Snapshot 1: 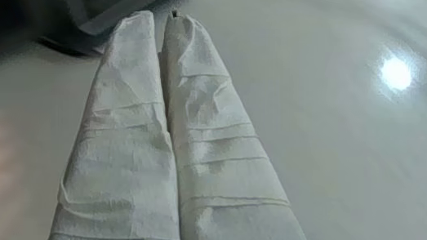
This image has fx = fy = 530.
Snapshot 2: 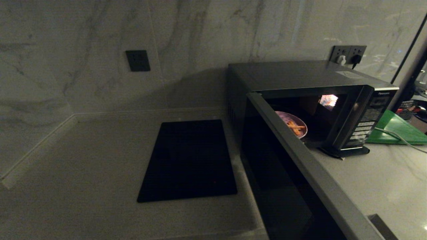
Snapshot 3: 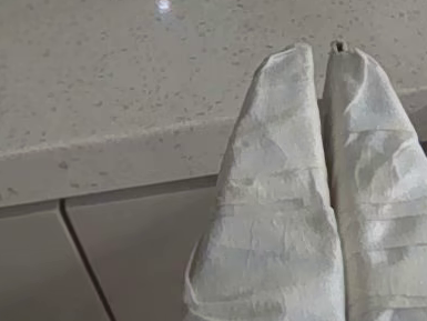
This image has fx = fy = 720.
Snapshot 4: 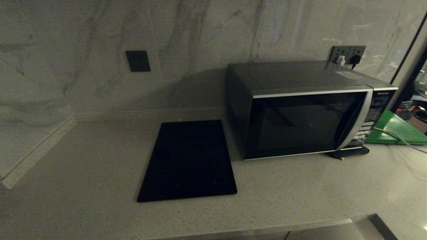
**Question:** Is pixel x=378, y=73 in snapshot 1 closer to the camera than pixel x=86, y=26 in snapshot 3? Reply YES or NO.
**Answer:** NO.

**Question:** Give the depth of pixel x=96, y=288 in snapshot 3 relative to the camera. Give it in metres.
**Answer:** 0.438 m.

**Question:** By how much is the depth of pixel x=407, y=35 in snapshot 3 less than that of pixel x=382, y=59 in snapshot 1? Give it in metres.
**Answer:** 0.245 m.

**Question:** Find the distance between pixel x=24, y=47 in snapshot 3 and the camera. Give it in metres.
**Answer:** 0.412 m.

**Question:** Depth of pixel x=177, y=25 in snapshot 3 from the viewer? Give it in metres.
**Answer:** 0.404 m.

